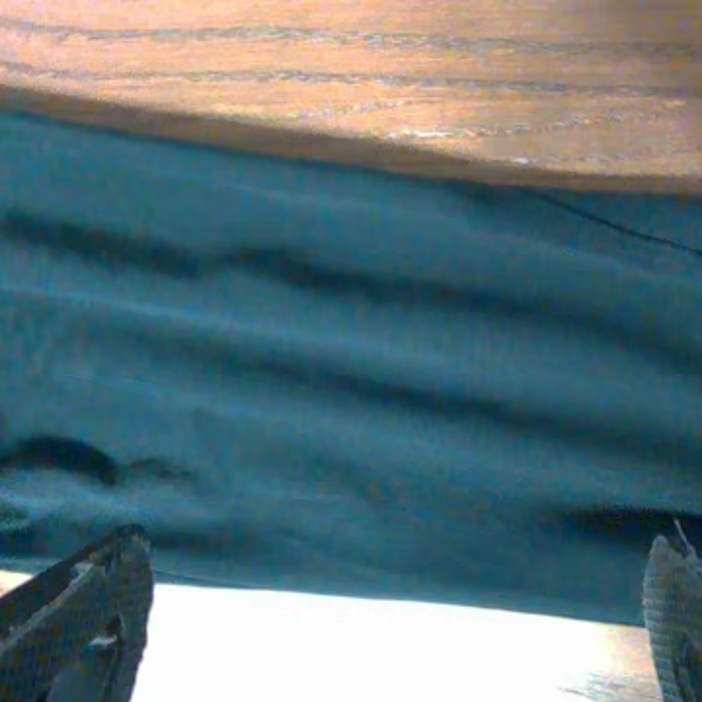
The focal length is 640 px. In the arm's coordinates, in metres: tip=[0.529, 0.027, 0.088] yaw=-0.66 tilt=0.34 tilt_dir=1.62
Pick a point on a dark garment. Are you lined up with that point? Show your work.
Dark garment: pixel (402, 383)
Going straight down, the gripper lands at: (474, 411)
Offset right in the image ≈ -0.022 m
Offset up in the image ≈ 0.007 m
Image right, in the arm's axes = (cos(yaw), sin(yaw)) = (cos(-0.66), sin(-0.66)) = (0.790, -0.613)
Image up, in the arm's axes = (-sin(yaw), cos(yaw)) = (0.613, 0.790)
Move = offset right · image right + offset up · image up = -0.022 · (0.790, -0.613) + 0.007 · (0.613, 0.790) = (-0.013, 0.019) m
New position = tip + move = (0.529, 0.027) + (-0.013, 0.019) = (0.516, 0.046) m
Distance to move = √((-0.013)² + 0.019²) = 0.023 m
Lined up (within 0.02 m)? 0.023 ≥ 0.02, so no
